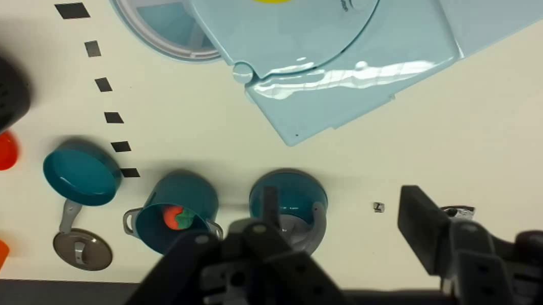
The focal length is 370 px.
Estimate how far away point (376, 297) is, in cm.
9.6
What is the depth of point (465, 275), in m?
0.09
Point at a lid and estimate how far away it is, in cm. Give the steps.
Position in the image: (82, 249)
Endpoints: (53, 239), (111, 259)
Apparent size = √((111 - 53)² + (259 - 239)²) = 61 px
Actual size ≈ 10.9 cm
Distance from the camera = focal length × actual size / apparent size = 370 × 10.9 / 61 = 66.1 cm
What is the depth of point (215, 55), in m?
0.28
